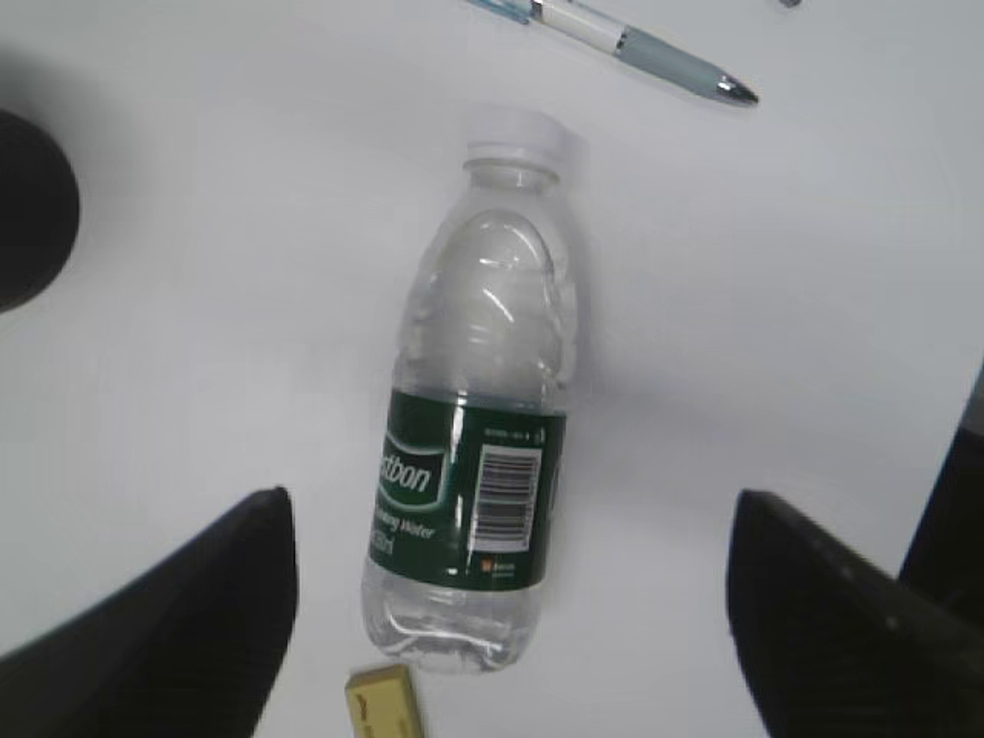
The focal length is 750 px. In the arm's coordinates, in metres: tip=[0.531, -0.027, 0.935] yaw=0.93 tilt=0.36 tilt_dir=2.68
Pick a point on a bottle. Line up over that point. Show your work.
Bottle: at (466, 491)
Spot straight below the gripper: (524, 442)
Gap right in the image: about -0.017 m
Gap up in the image: about -0.014 m
Image right, in the arm's axes = (cos(yaw), sin(yaw)) = (cos(0.93), sin(0.93)) = (0.598, 0.802)
Image up, in the arm's axes = (-sin(yaw), cos(yaw)) = (-0.802, 0.598)
Move = gap right * image right + gap up * image up = -0.017 * (0.598, 0.802) + (-0.014) * (-0.802, 0.598) = (0.001, -0.022) m
New position = tip + move = (0.531, -0.027) + (0.001, -0.022) = (0.532, -0.049) m
Distance to move = sqrt(0.001^2 + (-0.022)^2) = 0.022 m
Lined up before the move (within 0.02 m)? 0.022 >= 0.02, so no
